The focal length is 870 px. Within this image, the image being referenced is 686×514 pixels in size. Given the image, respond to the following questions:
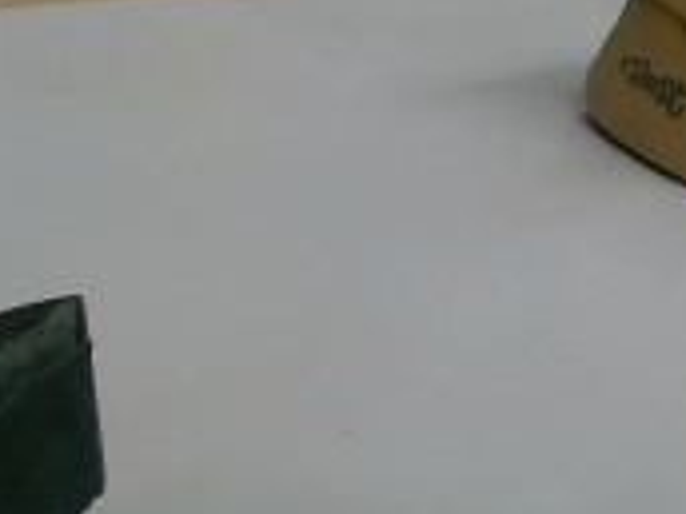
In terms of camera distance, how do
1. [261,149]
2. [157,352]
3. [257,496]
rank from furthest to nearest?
[261,149]
[157,352]
[257,496]

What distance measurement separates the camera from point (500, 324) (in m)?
0.24

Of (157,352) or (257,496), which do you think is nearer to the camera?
(257,496)

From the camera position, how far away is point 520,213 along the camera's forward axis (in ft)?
0.95

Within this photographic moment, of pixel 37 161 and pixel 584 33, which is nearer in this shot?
pixel 37 161

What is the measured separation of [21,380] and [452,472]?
0.14 meters

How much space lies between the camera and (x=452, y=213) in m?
0.28

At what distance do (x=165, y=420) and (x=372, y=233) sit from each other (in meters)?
0.10

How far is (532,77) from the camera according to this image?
375mm

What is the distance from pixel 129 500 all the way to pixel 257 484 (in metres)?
0.03

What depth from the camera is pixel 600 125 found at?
13.21 inches

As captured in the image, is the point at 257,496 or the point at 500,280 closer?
the point at 257,496

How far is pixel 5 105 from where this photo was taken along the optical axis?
0.31 m

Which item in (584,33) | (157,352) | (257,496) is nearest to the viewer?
(257,496)

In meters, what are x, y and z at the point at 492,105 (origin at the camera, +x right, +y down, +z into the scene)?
(0.061, -0.062, 0.349)

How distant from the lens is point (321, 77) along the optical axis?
0.35m

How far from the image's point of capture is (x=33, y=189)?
0.27 m

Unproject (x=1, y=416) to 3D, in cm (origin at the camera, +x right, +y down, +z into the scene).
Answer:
(-2.7, 1.3, 7.1)

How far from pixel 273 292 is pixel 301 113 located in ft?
0.34

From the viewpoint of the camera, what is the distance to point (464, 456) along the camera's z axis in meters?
0.20

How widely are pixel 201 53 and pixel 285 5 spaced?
0.211ft

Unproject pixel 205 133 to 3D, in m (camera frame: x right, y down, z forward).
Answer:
(-0.046, -0.042, 0.306)

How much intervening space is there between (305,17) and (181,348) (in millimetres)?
216
